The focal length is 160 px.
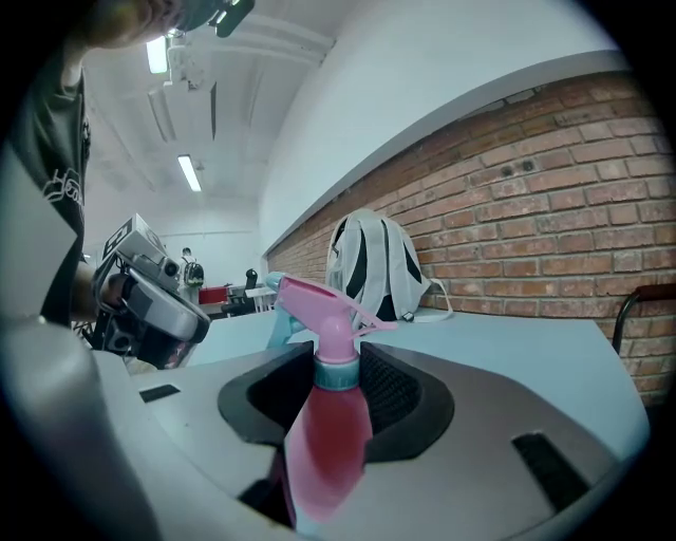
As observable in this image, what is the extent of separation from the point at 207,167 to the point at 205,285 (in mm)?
2612

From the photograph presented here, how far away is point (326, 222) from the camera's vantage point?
1.226 m

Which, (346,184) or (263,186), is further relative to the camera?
(263,186)

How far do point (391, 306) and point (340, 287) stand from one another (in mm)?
179

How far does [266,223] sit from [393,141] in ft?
9.081

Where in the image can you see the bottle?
(325, 424)

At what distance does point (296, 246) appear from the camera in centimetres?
189.6

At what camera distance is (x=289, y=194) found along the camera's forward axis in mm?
1511

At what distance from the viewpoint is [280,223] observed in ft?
6.229

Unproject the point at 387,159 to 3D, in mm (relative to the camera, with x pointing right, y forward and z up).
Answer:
(221, 630, 498)

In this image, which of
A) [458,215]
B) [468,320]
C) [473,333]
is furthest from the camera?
[458,215]

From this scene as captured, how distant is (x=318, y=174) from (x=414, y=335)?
1063 mm

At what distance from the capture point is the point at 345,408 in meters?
0.086

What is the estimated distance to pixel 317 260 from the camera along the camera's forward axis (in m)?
1.434

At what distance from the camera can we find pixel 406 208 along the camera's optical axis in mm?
644

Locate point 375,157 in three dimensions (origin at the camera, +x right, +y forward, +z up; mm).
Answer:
(164, 620, 491)

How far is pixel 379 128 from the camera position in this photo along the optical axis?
1.731 ft

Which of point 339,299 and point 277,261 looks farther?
point 277,261
